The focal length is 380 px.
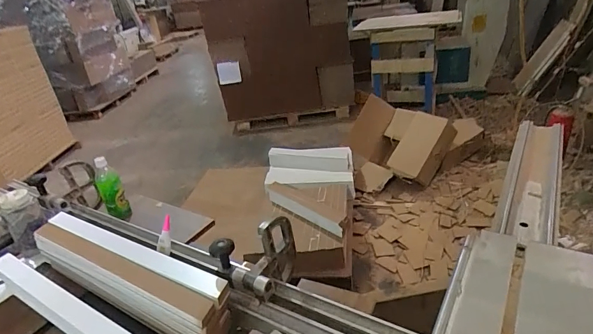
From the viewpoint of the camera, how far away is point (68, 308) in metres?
0.708

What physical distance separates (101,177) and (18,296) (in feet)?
1.317

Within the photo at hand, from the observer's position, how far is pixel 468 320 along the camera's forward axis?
69.1 centimetres

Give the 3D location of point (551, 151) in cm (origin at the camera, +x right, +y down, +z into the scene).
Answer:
(83.9, -5.1, 123.7)

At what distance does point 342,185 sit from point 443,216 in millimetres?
606

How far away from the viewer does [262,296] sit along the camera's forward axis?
698 mm

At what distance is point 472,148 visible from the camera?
7.957 ft

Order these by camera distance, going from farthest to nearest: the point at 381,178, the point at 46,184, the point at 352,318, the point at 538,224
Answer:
the point at 381,178 > the point at 46,184 > the point at 538,224 > the point at 352,318

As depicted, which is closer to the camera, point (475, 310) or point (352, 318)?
point (352, 318)

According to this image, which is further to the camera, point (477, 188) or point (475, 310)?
point (477, 188)

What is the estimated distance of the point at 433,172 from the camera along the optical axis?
2362 millimetres

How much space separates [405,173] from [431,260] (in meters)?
0.630

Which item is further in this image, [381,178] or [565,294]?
[381,178]

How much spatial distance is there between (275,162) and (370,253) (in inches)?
40.59

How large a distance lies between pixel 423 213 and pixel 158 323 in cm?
181.1

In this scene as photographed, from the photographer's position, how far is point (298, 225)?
6.476 ft

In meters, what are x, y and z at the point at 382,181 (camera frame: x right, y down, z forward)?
(0.566, 0.098, 2.461)

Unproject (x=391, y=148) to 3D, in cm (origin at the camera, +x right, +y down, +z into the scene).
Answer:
(64.4, -12.3, 253.9)

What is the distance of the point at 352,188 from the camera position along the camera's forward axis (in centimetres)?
224.5

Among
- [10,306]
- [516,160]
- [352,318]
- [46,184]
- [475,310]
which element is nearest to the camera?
[352,318]

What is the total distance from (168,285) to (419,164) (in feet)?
6.453

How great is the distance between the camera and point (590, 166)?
2.195 metres

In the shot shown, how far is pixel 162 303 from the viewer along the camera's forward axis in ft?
2.212
